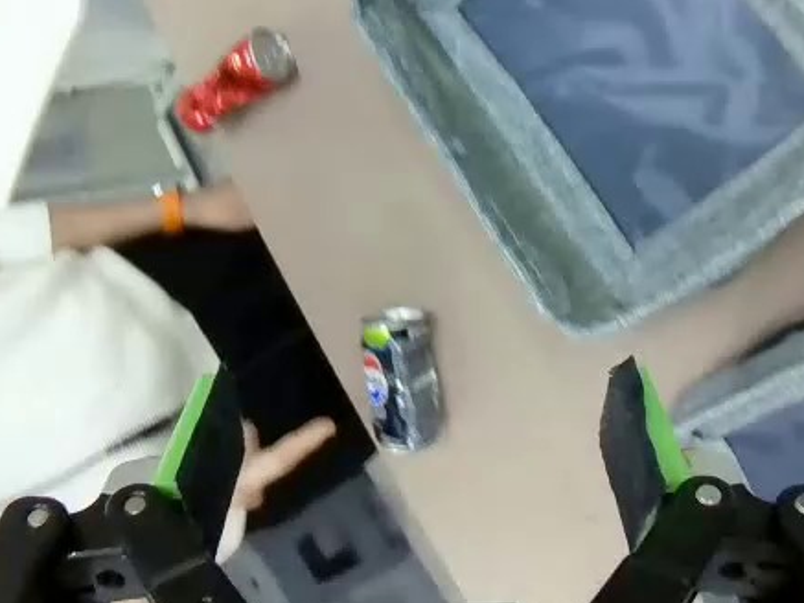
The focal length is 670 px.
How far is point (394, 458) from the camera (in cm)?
58.4
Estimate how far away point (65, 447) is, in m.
0.491
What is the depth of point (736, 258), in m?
0.294
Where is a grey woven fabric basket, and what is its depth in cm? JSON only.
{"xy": [630, 164], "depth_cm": 40.4}
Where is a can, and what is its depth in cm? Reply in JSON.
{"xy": [402, 375], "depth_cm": 50.4}
